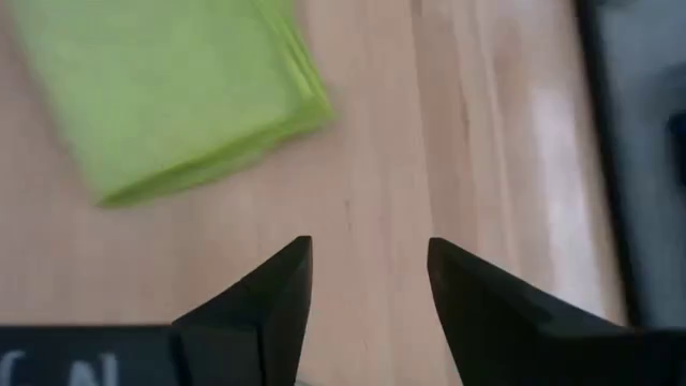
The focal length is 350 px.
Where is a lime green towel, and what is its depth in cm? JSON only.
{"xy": [182, 84], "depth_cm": 21.6}
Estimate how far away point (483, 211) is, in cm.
30.4
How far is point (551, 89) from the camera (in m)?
0.37
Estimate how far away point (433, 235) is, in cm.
27.9
